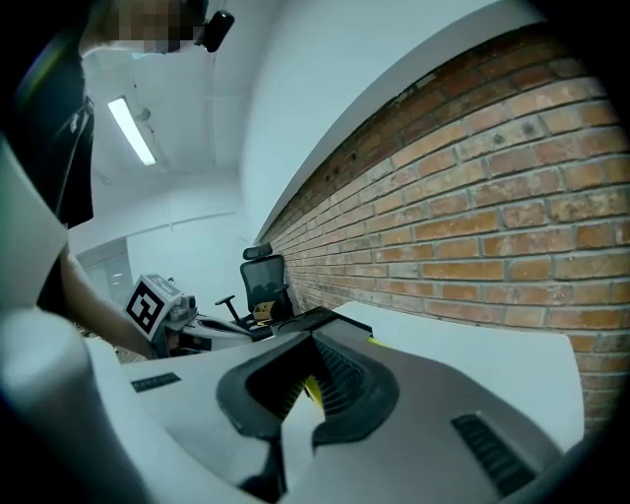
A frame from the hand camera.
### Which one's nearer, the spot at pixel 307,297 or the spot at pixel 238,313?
The spot at pixel 307,297

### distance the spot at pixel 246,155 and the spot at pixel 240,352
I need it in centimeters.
230.6cm

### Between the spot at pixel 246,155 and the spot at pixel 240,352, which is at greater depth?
The spot at pixel 246,155

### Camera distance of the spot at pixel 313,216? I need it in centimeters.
86.5cm

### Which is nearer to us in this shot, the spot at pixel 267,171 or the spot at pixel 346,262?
The spot at pixel 346,262

